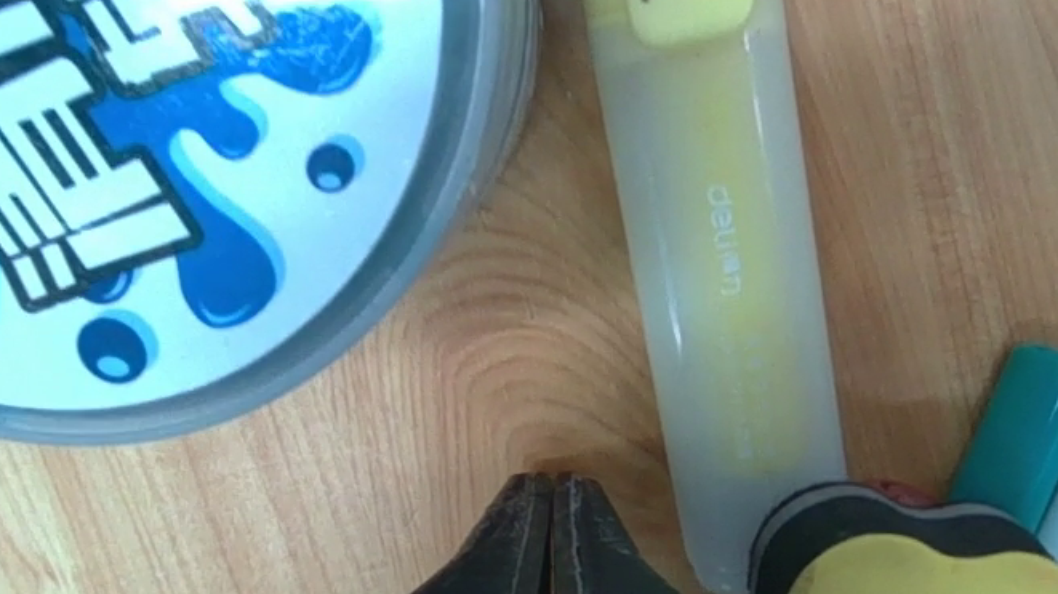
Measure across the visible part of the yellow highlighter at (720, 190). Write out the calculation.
Actual size ≈ 2.3 cm
Endpoints: (623, 206), (806, 176)
Size in the image = √((806 - 623)² + (206 - 176)²) = 185 px
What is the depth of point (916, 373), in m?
0.146
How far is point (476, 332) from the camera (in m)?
0.146
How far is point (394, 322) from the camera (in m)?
0.146
